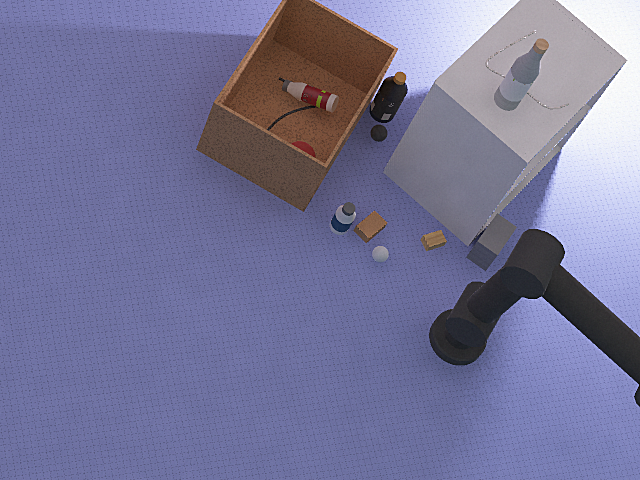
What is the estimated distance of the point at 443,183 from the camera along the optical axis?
4151 millimetres

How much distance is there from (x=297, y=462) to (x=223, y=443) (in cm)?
17.2

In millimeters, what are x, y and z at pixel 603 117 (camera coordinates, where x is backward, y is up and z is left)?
(-4534, 319, -739)

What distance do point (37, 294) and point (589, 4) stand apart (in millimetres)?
1747

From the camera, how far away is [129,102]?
4198mm

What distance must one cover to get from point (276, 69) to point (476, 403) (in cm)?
97.8

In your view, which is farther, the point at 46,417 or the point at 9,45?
the point at 9,45

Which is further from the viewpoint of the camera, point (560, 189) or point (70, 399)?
point (560, 189)

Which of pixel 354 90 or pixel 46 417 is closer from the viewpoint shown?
pixel 46 417

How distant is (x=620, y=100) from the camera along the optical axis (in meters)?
4.573

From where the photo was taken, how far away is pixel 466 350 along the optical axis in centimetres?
407.8

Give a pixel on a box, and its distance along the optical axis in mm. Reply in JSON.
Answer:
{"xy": [370, 226], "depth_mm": 4177}

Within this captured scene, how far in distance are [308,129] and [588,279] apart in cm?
78.4

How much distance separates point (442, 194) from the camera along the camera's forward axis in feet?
13.720

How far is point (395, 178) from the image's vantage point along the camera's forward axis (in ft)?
14.007

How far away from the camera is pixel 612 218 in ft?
14.422

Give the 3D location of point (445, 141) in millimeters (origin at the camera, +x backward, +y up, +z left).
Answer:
(-4040, 229, -292)

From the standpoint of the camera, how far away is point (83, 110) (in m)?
4.156
